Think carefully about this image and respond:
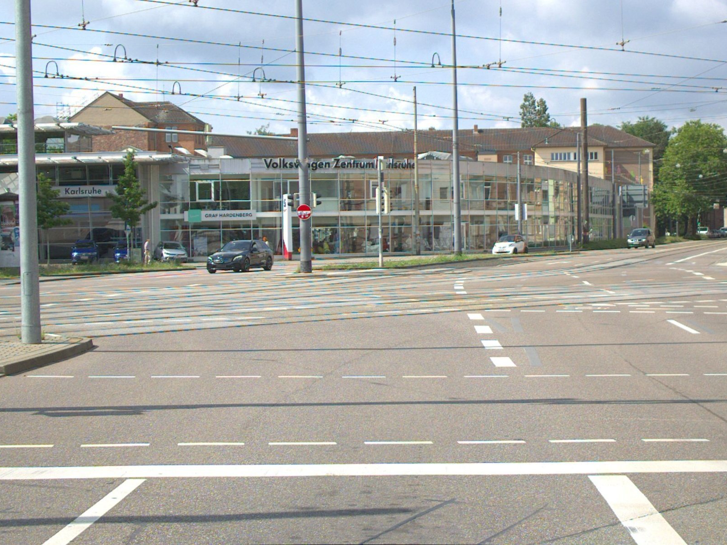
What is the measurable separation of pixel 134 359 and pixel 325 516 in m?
11.6

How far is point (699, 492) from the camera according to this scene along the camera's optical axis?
31.5 feet

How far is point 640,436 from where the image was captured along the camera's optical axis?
39.9 ft

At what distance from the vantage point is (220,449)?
11.4 m

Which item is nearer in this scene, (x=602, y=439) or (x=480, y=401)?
(x=602, y=439)

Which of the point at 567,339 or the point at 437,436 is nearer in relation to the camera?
the point at 437,436

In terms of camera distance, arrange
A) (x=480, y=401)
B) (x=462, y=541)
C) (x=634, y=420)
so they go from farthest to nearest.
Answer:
1. (x=480, y=401)
2. (x=634, y=420)
3. (x=462, y=541)

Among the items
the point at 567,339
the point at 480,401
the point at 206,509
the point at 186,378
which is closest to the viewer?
the point at 206,509

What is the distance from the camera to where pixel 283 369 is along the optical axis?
18778mm

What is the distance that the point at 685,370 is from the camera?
61.3 ft

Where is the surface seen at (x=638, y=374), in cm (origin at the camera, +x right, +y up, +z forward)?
(321, -118, 1819)

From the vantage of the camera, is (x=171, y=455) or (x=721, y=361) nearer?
(x=171, y=455)

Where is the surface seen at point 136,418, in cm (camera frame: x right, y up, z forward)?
(-194, -124, 1331)

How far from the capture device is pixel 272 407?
46.9 feet

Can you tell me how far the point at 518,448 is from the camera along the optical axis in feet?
37.7

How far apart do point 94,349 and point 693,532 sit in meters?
13.6

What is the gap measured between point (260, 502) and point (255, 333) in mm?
15296

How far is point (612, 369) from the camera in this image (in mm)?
18906

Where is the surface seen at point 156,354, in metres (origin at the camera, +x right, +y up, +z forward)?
(-2.74, -1.07, 20.56)

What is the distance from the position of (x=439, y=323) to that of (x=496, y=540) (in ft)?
61.8

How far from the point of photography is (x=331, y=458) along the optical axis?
11.0 metres

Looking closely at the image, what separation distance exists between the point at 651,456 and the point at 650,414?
9.13 ft

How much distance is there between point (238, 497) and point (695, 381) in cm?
912
